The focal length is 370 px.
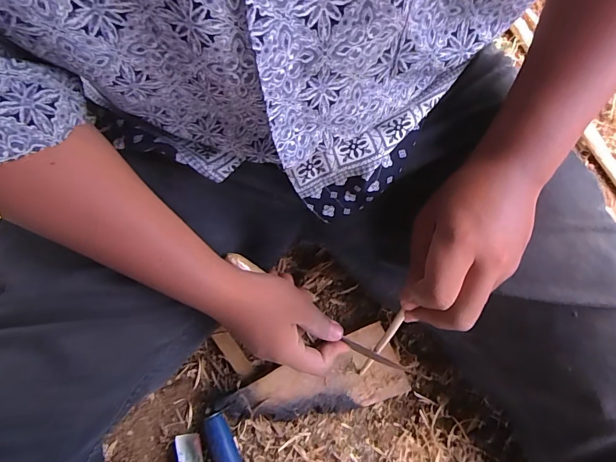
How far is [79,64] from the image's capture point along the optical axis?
0.210 m

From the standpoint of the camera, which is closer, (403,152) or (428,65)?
(428,65)

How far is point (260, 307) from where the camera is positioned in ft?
1.069

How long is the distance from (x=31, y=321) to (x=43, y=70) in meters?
0.177

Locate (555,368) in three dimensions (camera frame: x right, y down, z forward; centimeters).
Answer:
(21.1, 11.7, 31.8)

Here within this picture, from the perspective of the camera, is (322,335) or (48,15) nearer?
(48,15)

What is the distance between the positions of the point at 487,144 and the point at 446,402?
0.990ft

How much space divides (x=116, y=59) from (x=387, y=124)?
187 mm

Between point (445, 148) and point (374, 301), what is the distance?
215mm

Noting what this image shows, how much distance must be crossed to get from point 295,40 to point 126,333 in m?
0.263

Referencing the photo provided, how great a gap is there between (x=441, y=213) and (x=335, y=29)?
0.148 meters

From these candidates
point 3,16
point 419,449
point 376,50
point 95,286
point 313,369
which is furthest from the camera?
point 419,449

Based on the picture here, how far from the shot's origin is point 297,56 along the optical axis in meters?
0.214

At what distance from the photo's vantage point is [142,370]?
335mm

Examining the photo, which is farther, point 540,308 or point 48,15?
point 540,308

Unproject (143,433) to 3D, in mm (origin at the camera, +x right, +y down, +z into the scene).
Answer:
(-188, 233, 428)

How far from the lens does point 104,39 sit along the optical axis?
0.201 meters

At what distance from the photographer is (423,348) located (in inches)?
17.89

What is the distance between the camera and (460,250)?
24.9cm

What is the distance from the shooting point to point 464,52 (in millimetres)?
244

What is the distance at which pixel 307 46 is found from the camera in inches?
8.29

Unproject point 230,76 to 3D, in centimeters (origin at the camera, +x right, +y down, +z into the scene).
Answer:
(-4.5, -9.0, 21.8)

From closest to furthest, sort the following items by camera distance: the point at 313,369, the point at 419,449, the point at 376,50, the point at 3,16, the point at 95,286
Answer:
the point at 3,16 < the point at 376,50 < the point at 95,286 < the point at 313,369 < the point at 419,449
